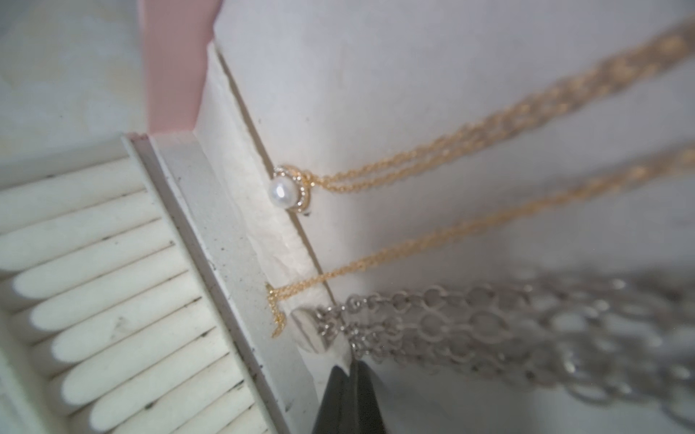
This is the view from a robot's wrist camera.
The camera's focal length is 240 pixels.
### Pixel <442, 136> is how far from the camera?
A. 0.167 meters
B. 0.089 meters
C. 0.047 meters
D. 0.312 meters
C

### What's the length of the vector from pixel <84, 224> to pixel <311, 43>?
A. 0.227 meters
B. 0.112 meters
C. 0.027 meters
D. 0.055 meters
B

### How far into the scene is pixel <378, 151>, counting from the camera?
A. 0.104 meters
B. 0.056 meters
B

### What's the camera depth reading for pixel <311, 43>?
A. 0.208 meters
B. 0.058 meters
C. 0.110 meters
B

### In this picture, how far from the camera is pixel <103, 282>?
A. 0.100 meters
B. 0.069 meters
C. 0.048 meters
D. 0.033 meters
A

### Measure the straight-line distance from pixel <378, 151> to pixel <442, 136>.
0.014 meters

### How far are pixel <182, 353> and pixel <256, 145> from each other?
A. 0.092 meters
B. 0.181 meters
A

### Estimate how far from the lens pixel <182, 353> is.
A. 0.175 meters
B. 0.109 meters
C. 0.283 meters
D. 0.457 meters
B

